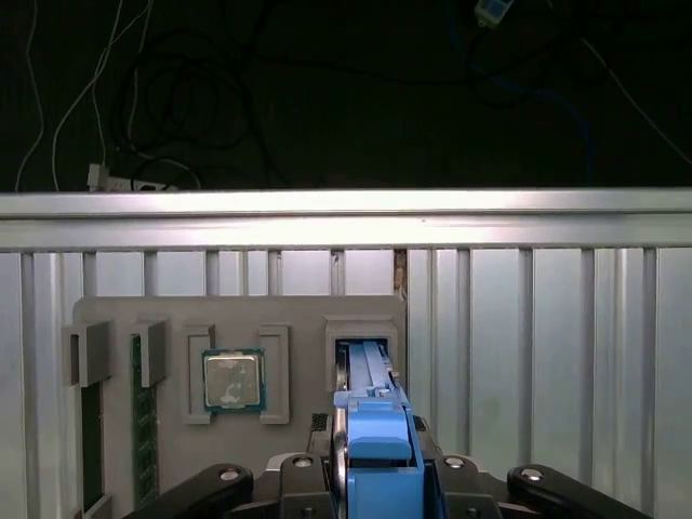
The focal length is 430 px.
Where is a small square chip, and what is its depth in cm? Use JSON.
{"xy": [234, 372], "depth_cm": 25.2}
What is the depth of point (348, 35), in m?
1.08
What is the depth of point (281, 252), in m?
0.27
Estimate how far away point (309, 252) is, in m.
0.27
